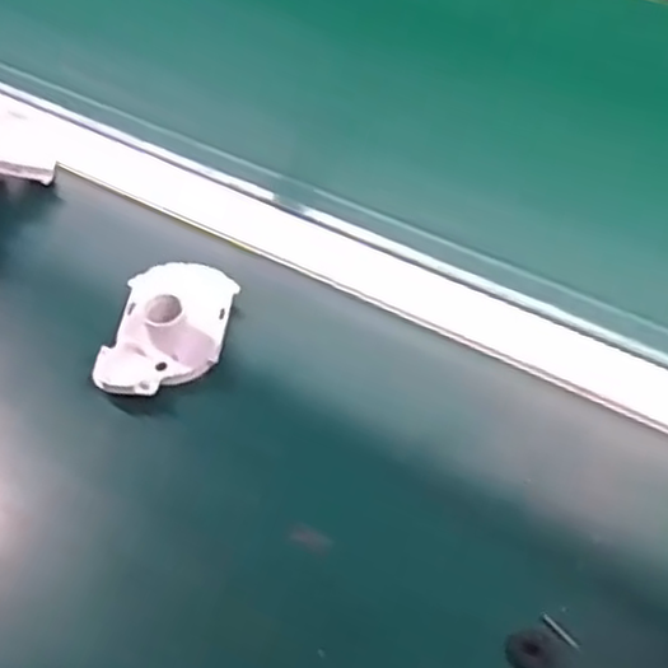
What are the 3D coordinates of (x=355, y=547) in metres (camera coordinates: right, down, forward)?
(0.011, 0.113, 0.468)

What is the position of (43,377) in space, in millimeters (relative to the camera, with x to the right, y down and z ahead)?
(-172, 26, 523)

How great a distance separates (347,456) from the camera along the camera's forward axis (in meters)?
0.500

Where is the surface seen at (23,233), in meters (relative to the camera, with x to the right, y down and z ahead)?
(-0.216, -0.069, 0.618)

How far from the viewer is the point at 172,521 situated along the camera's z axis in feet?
1.587

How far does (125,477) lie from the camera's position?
497 mm

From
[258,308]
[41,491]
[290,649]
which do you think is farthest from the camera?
[258,308]

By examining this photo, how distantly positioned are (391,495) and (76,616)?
0.579 feet

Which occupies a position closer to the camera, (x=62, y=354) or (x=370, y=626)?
(x=370, y=626)

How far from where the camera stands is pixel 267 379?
20.92 inches

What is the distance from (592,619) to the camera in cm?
43.8

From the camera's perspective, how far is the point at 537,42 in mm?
1077

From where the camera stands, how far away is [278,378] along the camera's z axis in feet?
1.743

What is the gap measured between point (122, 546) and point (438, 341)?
218 millimetres

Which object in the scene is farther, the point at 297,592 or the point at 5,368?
the point at 5,368

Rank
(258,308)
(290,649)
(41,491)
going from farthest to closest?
(258,308) → (41,491) → (290,649)

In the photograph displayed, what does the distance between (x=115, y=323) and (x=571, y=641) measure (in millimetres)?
318

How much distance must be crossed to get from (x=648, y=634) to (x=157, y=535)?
0.836 ft

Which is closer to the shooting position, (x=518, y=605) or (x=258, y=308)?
(x=518, y=605)

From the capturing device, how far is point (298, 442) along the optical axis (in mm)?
507

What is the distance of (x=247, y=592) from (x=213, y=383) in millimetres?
130

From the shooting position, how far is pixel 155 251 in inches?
23.09

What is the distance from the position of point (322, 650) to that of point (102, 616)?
11.6 centimetres
